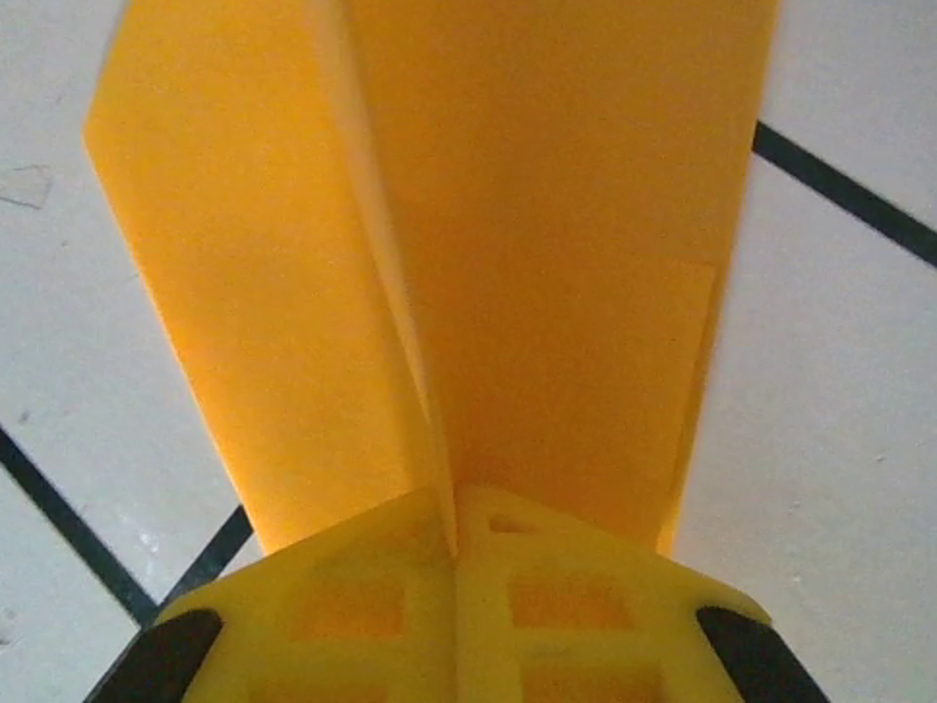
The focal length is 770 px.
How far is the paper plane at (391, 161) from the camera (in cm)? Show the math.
Real size ≈ 9.6 cm
Edge pixels: (93, 161), (748, 161)
Size in pixels = 748 - 93 = 655 px
Depth = focal length · real size / size in pixels = 770 · 9.6 / 655 = 11.3 cm
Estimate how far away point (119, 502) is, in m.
0.108
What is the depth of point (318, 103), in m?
0.113
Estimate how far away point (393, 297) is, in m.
0.104
